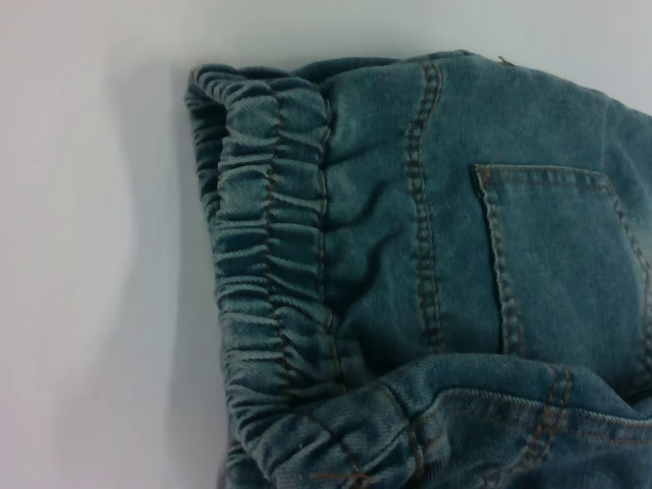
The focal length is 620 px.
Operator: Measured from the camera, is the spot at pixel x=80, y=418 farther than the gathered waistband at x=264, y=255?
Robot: No
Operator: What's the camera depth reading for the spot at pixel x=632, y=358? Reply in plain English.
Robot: Around 0.312 m.
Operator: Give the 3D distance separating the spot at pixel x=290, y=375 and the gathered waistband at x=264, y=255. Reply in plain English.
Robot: Around 0.039 m.
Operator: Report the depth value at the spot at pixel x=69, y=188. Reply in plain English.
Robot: Roughly 0.188 m.
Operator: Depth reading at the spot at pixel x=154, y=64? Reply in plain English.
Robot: Estimated at 0.213 m.
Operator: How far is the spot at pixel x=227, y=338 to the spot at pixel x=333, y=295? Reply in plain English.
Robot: Roughly 0.042 m in a straight line.
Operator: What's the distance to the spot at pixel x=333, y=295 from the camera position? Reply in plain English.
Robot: Looks like 0.216 m.
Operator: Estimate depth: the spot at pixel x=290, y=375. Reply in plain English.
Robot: It's about 0.194 m away.
